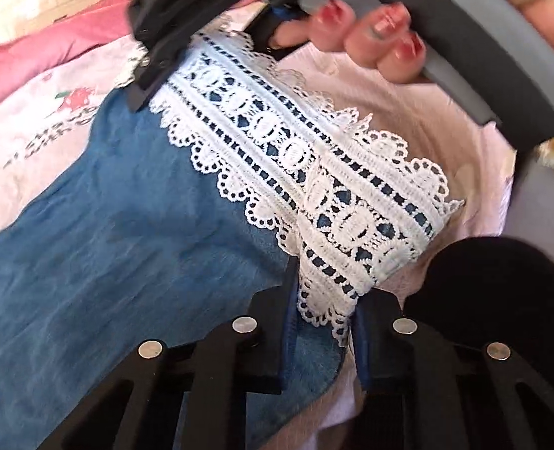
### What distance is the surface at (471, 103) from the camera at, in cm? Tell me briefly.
Relative to the camera, the surface at (471, 103) sits at a depth of 8.5 cm.

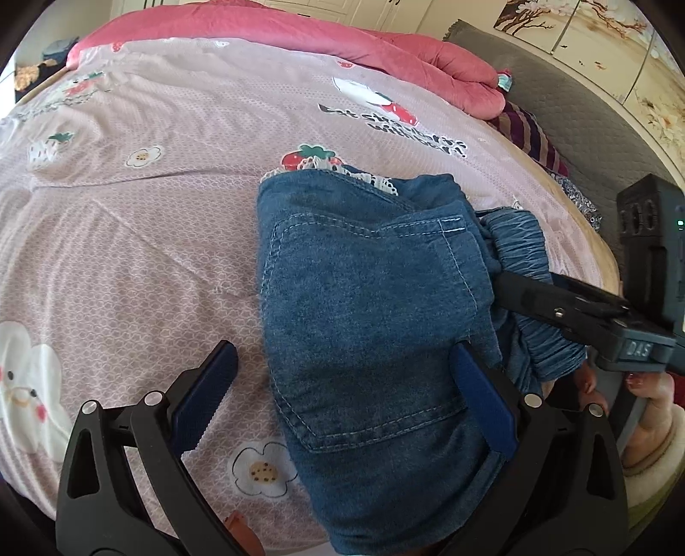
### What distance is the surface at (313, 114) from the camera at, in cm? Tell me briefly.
Relative to the camera, the surface at (313, 114) sits at a depth of 27.2 cm.

